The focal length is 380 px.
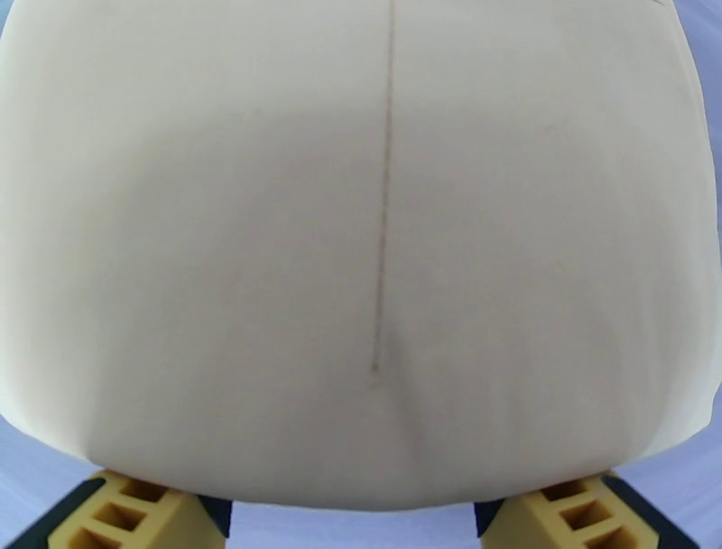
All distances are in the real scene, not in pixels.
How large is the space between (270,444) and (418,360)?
1.18 inches

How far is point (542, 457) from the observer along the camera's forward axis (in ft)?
0.209

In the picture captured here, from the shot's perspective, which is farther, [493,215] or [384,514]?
[384,514]

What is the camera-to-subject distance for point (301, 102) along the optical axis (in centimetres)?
6.1

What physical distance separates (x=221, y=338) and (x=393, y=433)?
0.113 feet

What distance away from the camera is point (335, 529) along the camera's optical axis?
0.105 metres

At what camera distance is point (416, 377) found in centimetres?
6.4

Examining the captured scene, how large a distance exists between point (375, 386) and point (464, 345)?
1.7 cm

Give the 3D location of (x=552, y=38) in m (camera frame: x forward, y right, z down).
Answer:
(0.060, 0.042, -0.052)

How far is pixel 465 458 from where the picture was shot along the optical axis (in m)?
0.062

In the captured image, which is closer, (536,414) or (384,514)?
(536,414)

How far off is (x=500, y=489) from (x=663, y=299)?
5.6cm

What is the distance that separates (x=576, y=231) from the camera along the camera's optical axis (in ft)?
0.206

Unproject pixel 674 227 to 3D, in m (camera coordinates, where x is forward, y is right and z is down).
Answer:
(0.062, 0.072, -0.012)

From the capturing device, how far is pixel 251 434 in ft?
0.198

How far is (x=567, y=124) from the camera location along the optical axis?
2.43 inches

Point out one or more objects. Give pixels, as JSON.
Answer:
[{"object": "cloth", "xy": [362, 225]}]
